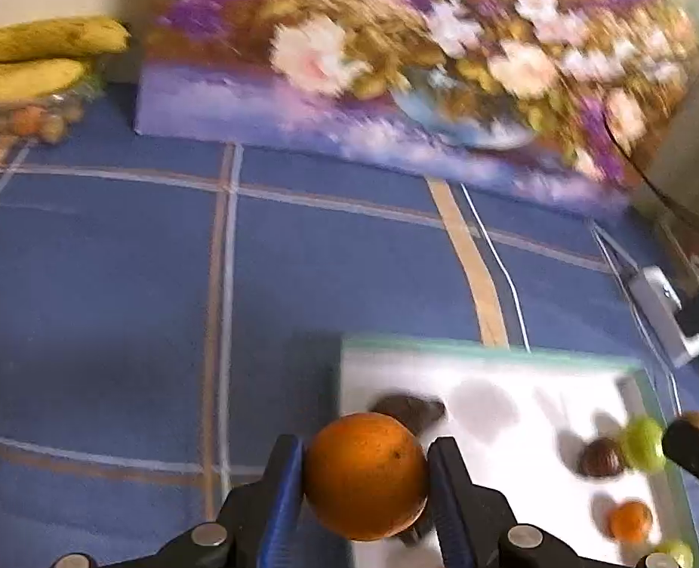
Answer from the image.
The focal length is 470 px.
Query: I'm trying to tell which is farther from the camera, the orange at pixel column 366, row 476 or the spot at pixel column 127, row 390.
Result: the spot at pixel column 127, row 390
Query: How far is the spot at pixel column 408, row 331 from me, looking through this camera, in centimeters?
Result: 32.9 cm
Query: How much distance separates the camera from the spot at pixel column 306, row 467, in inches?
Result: 4.5 in
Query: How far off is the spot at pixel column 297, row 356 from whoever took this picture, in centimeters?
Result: 29.1 cm
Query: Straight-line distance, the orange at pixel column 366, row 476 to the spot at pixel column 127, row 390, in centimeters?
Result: 18.8 cm
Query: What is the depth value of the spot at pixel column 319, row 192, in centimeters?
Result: 39.9 cm
